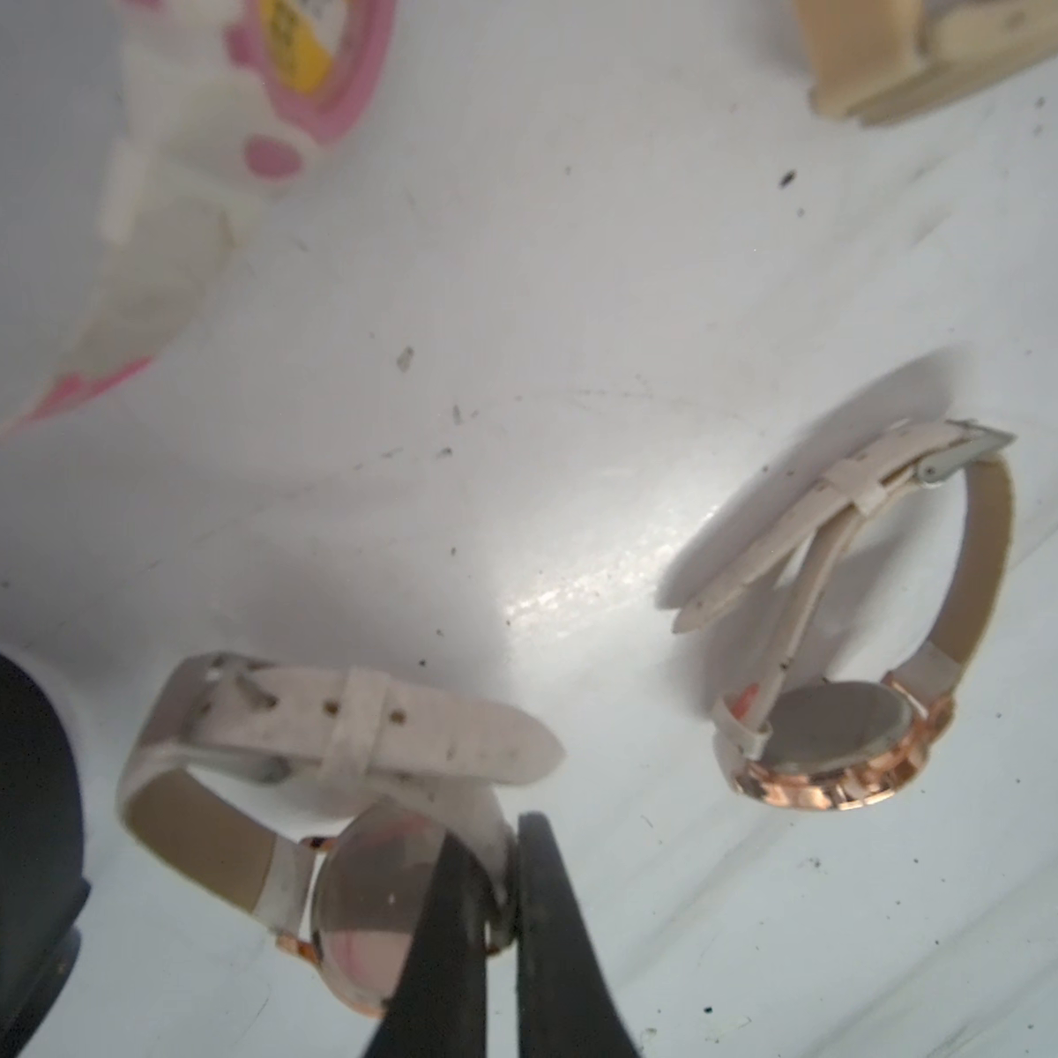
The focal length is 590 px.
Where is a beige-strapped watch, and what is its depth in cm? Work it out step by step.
Pixel: (826, 743)
Edge pixels: (782, 517), (953, 695)
Size in pixels = √((953 − 782)² + (695 − 517)²) = 247 px
Actual size ≈ 4.1 cm
Distance from the camera = focal length × actual size ÷ size in pixels = 590 × 4.1 ÷ 247 = 9.8 cm
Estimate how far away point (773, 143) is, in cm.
7.6
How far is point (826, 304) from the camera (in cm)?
8.6
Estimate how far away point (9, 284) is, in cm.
7.0
